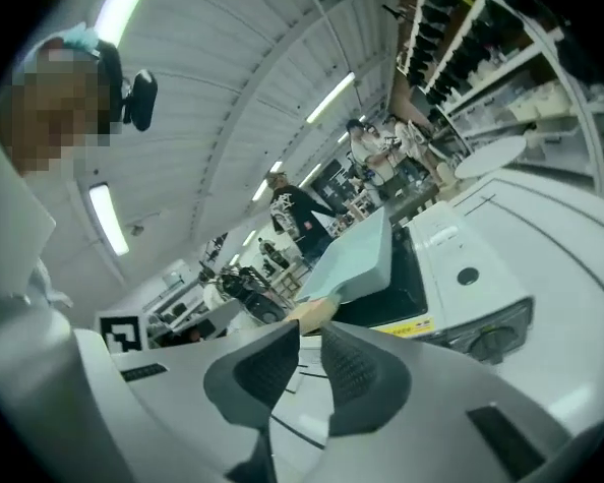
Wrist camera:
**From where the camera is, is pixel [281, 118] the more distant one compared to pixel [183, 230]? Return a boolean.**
false

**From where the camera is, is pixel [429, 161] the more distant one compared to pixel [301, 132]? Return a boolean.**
false

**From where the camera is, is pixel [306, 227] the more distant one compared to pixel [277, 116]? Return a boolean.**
false

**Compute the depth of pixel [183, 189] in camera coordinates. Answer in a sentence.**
I'd say 233 centimeters.

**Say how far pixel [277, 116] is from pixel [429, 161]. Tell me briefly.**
About 292 centimeters, straight-line.

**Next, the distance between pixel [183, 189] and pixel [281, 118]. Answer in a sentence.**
It's about 236 centimeters.

